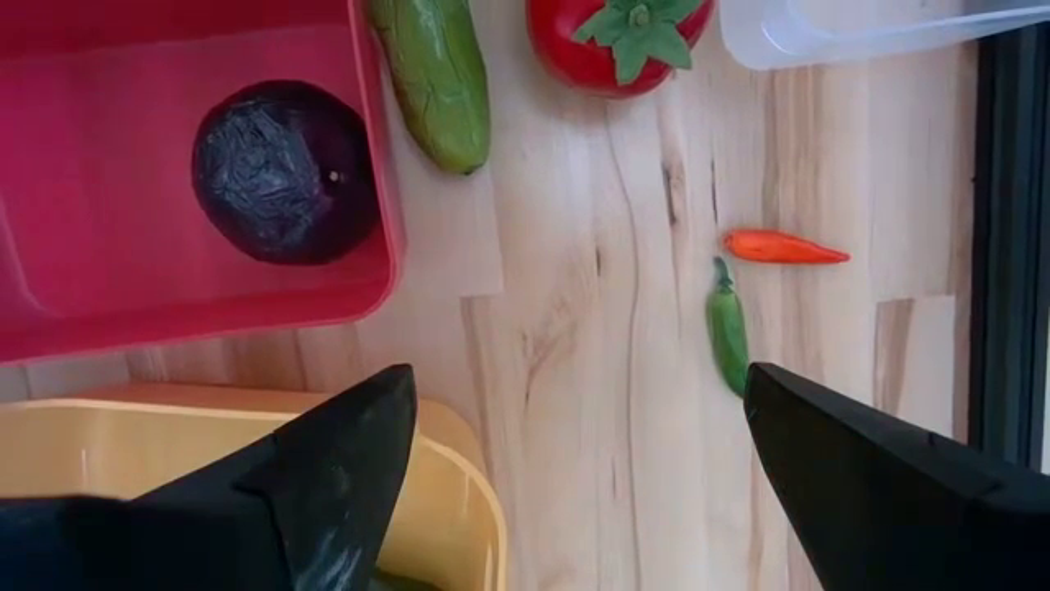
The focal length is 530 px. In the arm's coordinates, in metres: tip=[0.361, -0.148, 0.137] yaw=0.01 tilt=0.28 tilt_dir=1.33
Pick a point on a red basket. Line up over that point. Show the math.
Red basket: pixel (122, 270)
Going straight down, the gripper lands at: (533, 312)
Error right in the image ~ -0.183 m
Error up in the image ~ 0.020 m
Image right, in the arm's axes = (cos(yaw), sin(yaw)) = (cos(0.01), sin(0.01)) = (1.000, 0.010)
Image up, in the arm's axes = (-sin(yaw), cos(yaw)) = (-0.010, 1.000)
Move = error right * image right + error up * image up = -0.183 * (1.000, 0.010) + 0.020 * (-0.010, 1.000) = (-0.183, 0.018) m
Target = tip + move = (0.361, -0.148) + (-0.183, 0.018) = (0.178, -0.130) m
Length of the move = sqrt((-0.183)**2 + 0.018**2) = 0.184 m
Lined up before moving (within 0.02 m)? 0.184 >= 0.02, so no
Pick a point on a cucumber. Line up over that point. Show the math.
Cucumber: pixel (424, 27)
Going straight down, the gripper lands at: (533, 312)
Error right in the image ~ -0.043 m
Error up in the image ~ 0.108 m
Image right, in the arm's axes = (cos(yaw), sin(yaw)) = (cos(0.01), sin(0.01)) = (1.000, 0.010)
Image up, in the arm's axes = (-sin(yaw), cos(yaw)) = (-0.010, 1.000)
Move = error right * image right + error up * image up = -0.043 * (1.000, 0.010) + 0.108 * (-0.010, 1.000) = (-0.044, 0.108) m
Target = tip + move = (0.361, -0.148) + (-0.044, 0.108) = (0.317, -0.040) m
Length of the move = sqrt((-0.044)**2 + 0.108**2) = 0.117 m
Lined up before moving (within 0.02 m)? 0.117 >= 0.02, so no
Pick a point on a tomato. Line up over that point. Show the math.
Tomato: pixel (581, 63)
Going straight down, the gripper lands at: (533, 312)
Error right in the image ~ 0.013 m
Error up in the image ~ 0.094 m
Image right, in the arm's axes = (cos(yaw), sin(yaw)) = (cos(0.01), sin(0.01)) = (1.000, 0.010)
Image up, in the arm's axes = (-sin(yaw), cos(yaw)) = (-0.010, 1.000)
Move = error right * image right + error up * image up = 0.013 * (1.000, 0.010) + 0.094 * (-0.010, 1.000) = (0.012, 0.094) m
Target = tip + move = (0.361, -0.148) + (0.012, 0.094) = (0.373, -0.054) m
Length of the move = sqrt(0.012**2 + 0.094**2) = 0.095 m
Lined up before moving (within 0.02 m)? 0.095 >= 0.02, so no
